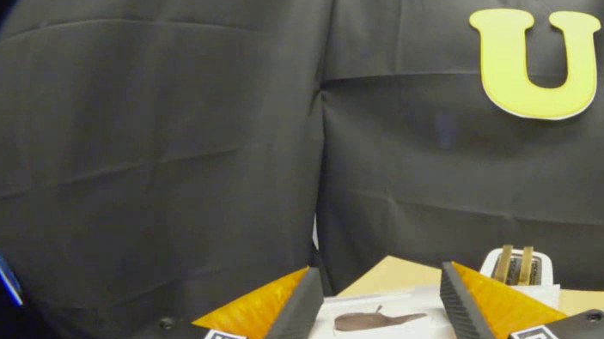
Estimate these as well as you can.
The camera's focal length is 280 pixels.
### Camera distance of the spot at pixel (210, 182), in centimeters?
I'd say 79.7 centimeters.

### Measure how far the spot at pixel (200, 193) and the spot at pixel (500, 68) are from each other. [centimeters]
My estimate is 93.1 centimeters.

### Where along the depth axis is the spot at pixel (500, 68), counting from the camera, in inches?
It's 20.6 inches away.

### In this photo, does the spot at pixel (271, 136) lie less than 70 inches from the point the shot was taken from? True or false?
True

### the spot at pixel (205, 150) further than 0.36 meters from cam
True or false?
True

